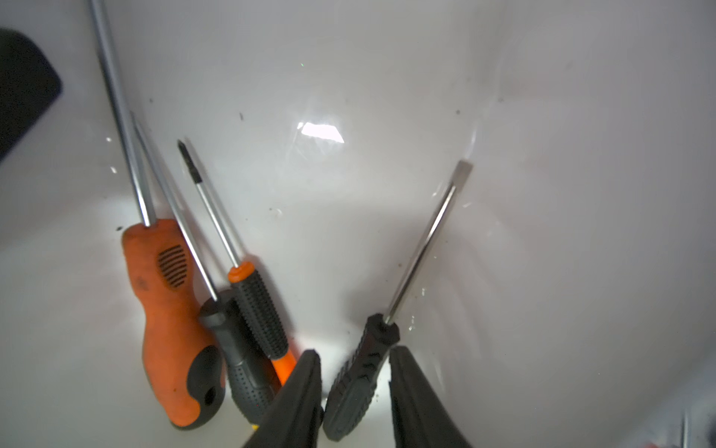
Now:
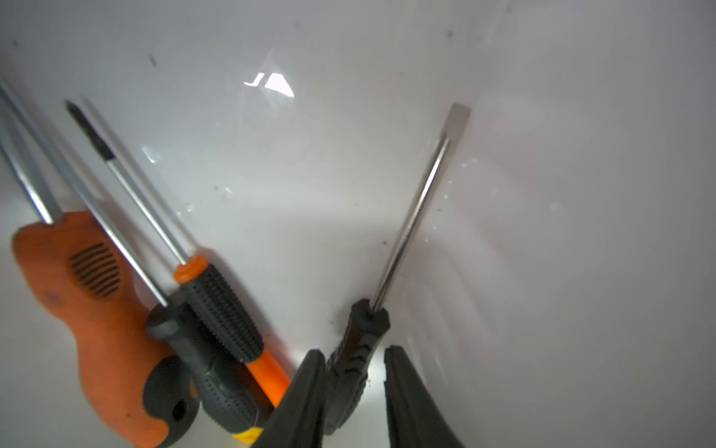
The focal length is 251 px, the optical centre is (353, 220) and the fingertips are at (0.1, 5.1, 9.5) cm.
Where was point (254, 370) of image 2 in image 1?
[278, 367]
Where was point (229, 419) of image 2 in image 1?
[252, 409]
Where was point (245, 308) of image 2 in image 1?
[277, 310]
